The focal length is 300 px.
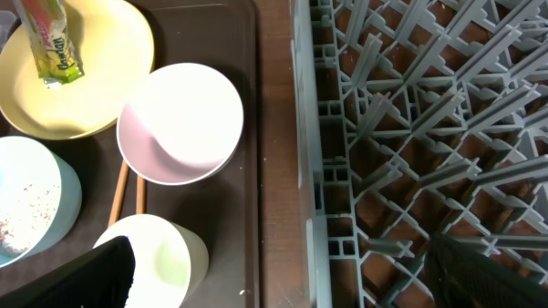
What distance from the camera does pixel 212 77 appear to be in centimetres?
28.3

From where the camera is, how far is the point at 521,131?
0.912 feet

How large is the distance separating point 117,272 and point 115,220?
235 millimetres

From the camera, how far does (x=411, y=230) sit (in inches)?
10.65

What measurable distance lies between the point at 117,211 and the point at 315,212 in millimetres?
209

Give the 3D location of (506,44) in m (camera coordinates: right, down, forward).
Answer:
(0.187, -0.088, 0.235)

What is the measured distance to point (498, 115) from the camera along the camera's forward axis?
0.247 m

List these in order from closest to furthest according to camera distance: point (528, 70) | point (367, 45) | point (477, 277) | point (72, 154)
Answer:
point (477, 277)
point (367, 45)
point (528, 70)
point (72, 154)

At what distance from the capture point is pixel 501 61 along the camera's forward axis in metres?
0.298

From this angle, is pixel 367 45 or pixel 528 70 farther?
pixel 528 70

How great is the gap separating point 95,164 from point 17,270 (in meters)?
0.122

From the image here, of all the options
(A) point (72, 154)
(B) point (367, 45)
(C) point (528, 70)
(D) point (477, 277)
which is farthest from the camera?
(A) point (72, 154)

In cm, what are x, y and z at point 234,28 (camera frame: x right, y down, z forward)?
(-4.6, -14.7, 34.6)

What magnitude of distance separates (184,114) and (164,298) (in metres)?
0.179

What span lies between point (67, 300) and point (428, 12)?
370 mm

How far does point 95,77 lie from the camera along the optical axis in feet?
1.111

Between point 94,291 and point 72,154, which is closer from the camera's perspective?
point 94,291

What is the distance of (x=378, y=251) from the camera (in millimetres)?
235

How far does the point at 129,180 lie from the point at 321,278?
0.727ft

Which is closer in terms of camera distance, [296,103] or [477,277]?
[477,277]

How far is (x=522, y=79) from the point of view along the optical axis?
0.948ft

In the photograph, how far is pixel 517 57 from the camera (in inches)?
11.85

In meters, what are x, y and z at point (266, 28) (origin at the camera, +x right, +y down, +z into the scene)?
(-0.008, -0.146, 0.344)
